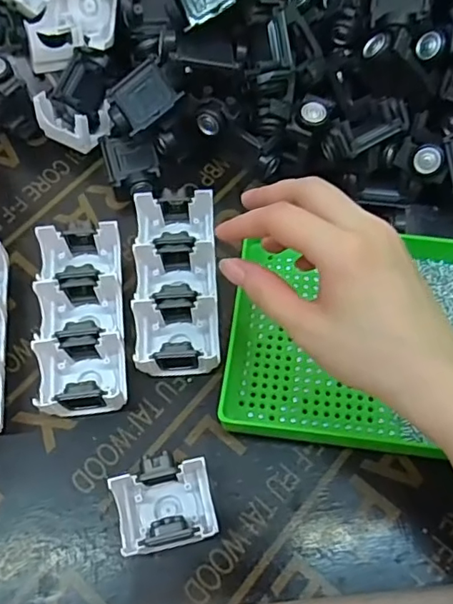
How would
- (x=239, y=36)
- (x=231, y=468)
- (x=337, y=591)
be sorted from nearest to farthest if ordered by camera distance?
(x=337, y=591) → (x=231, y=468) → (x=239, y=36)

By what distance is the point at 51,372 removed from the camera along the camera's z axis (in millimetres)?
370

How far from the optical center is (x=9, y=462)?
359 millimetres

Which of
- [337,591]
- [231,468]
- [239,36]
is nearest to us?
[337,591]

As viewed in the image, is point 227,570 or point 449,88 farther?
point 449,88

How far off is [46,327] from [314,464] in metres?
0.20

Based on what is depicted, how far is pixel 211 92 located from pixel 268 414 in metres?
0.24

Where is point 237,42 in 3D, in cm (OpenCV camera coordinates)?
(0.8, -18.6, 40.2)

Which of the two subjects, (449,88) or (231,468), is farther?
(449,88)

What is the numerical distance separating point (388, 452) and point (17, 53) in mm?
411

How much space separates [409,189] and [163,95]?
19.8 cm

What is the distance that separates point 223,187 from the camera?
1.510ft

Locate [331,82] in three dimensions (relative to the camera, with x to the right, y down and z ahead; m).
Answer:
(0.080, -0.168, 0.430)

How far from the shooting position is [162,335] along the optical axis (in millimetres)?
392

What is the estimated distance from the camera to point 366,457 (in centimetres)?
36.2

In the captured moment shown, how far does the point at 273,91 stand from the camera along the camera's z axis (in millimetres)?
406

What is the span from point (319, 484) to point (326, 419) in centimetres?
4.1

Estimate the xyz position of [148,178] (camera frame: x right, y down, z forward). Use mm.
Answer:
(-61, -96, 432)

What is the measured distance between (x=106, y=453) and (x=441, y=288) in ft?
0.85

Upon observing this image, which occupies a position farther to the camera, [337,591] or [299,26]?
[299,26]

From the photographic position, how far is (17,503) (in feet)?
1.15

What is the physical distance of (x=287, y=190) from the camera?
293mm

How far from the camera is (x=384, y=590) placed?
32.7 cm
